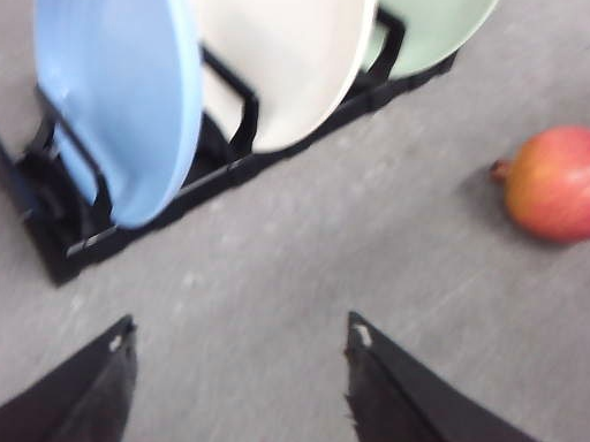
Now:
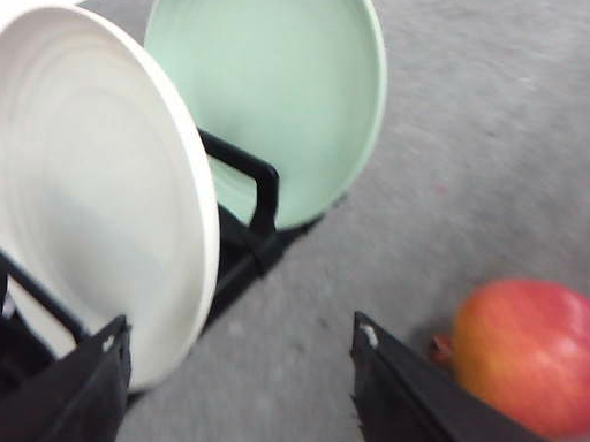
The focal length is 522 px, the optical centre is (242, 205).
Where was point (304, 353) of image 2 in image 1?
[394, 166]
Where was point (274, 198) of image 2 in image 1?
[398, 47]
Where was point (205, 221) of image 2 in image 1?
[362, 23]
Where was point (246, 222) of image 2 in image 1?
[367, 67]
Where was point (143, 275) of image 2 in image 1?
[293, 75]
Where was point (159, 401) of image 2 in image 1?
[282, 173]
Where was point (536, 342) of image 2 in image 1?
[578, 160]
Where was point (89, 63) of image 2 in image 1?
out of view
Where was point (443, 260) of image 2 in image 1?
[520, 127]
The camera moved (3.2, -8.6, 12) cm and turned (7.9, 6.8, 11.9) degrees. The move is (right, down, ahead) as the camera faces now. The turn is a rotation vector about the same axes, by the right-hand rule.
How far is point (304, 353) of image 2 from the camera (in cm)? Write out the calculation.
In image 1: (394, 166)
Lens distortion: small
With the camera's turn undone = (394, 166) rotated by (-7.9, -6.8, -11.9) degrees = (325, 214)
Shift in y = 214 - 353 = -139 px
Pixels from centre = 214 - 205 = 9 px
Depth = (focal length · move down - pixels from centre · move ahead) / shift = (522 · (-8.6) - 9 · 12) / (-139) = (-4489.2 - 108) / (-139) = -4597.2 / (-139) = 33.1 cm
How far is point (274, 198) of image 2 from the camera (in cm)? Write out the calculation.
In image 1: (398, 47)
Lens distortion: small
With the camera's turn undone = (398, 47) rotated by (-7.9, -6.8, -11.9) degrees = (302, 105)
Shift in y = 105 - 198 = -93 px
Pixels from centre = 105 - 205 = -100 px
Depth = (focal length · move down - pixels from centre · move ahead) / shift = (522 · (-8.6) - (-100) · 12) / (-93) = (-4489.2 - (-1200)) / (-93) = -3289.2 / (-93) = 35.4 cm
